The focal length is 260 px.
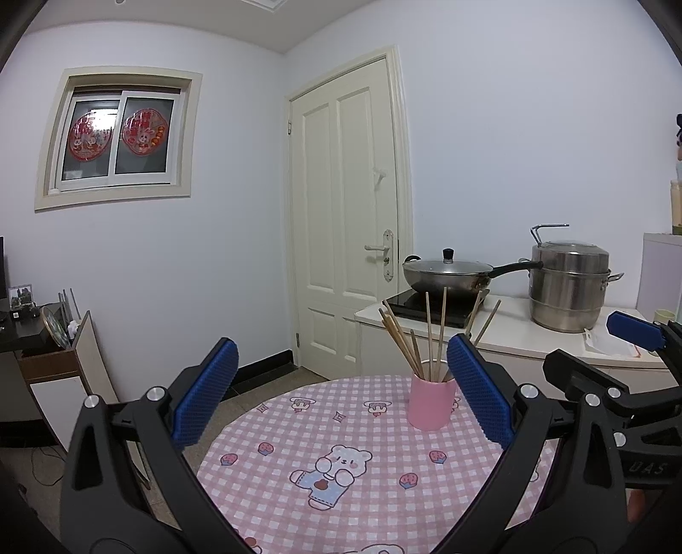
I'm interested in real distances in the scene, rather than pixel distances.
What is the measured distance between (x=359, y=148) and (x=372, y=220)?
41.6 centimetres

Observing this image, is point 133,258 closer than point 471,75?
No

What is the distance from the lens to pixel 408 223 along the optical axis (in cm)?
121.8

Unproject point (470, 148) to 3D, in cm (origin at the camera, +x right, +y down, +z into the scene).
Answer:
(55.3, -50.3, 97.3)

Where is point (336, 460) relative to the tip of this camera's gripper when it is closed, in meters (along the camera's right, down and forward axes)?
(-0.010, 0.272, 0.194)

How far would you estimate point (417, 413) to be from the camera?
39.0cm

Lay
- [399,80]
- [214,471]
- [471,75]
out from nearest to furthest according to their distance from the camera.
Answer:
[214,471]
[471,75]
[399,80]

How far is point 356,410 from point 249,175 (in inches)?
62.77

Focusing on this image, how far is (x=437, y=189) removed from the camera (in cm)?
110.8

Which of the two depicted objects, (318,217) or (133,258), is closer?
(133,258)

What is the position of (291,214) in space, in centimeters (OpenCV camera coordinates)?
(-35.8, -33.8, 178.8)

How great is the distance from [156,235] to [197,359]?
81.5cm

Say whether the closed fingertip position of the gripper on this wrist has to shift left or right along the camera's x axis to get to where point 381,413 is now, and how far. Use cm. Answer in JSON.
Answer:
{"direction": "right", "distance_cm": 7.3}

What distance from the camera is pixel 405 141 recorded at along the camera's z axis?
45.93 inches

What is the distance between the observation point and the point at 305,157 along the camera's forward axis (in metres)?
1.639

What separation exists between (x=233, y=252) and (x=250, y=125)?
892mm

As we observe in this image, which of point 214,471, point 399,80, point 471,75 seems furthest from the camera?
point 399,80

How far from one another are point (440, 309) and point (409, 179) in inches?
27.91

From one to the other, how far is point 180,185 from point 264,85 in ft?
3.318

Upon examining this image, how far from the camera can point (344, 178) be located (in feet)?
4.764

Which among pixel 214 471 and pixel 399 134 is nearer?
pixel 214 471

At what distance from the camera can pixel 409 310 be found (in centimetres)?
76.1

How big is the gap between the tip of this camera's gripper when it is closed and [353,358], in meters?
1.554

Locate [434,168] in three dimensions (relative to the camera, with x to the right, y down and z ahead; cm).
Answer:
(41.6, -43.3, 110.2)

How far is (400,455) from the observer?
327mm

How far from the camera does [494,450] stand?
0.298m

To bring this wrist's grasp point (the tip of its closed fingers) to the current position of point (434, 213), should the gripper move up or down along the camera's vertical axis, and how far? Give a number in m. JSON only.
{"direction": "up", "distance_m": 0.264}
